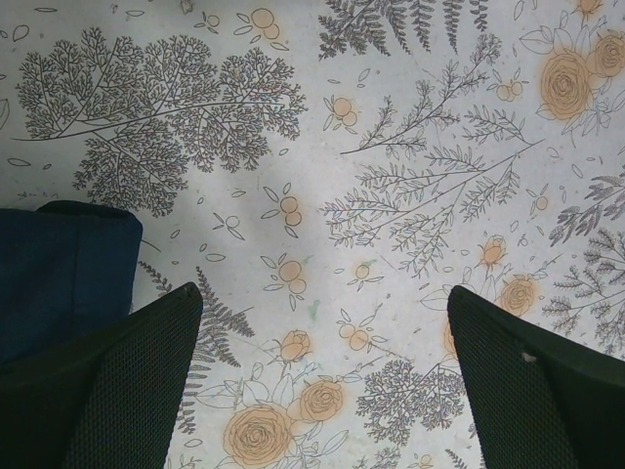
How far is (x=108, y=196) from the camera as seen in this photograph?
20.9 centimetres

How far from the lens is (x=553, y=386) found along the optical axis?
0.253 ft

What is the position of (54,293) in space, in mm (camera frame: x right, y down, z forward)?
(-115, 26, 191)

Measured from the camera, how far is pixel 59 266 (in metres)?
0.186

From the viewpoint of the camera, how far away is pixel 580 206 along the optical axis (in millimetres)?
279

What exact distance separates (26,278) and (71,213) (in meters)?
0.033

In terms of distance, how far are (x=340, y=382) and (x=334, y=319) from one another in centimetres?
4.1

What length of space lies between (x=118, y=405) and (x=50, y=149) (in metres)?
0.155

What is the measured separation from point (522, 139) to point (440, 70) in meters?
0.071

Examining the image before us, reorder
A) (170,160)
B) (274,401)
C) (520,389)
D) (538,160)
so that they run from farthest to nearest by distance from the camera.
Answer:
(538,160), (274,401), (170,160), (520,389)

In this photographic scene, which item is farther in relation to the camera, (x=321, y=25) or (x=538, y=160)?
(x=538, y=160)

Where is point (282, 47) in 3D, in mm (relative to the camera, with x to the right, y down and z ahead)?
(-15, -97, 219)

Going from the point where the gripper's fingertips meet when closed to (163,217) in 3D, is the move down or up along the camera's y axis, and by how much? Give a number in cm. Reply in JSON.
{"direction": "up", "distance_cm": 2.9}

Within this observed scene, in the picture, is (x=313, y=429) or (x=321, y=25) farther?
(x=313, y=429)

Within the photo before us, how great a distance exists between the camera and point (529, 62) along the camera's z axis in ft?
0.837

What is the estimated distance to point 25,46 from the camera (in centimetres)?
19.3

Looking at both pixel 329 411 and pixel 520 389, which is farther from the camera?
pixel 329 411

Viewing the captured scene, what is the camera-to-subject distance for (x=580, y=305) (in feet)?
0.951

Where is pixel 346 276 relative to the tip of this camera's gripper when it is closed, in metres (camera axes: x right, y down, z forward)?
(0.015, 0.004, 0.095)

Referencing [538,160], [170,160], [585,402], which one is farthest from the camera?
[538,160]

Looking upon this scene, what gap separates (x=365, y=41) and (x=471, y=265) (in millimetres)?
149

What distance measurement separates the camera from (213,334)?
23.0 centimetres

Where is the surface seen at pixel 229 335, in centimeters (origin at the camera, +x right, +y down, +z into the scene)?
(-4.5, 5.6, 23.2)

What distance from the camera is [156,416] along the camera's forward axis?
0.369ft

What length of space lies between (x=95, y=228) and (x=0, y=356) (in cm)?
7.1

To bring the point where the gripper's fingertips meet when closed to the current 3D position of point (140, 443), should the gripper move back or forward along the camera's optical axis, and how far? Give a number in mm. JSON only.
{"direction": "back", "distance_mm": 46}

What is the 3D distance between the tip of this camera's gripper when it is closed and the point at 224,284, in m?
0.095
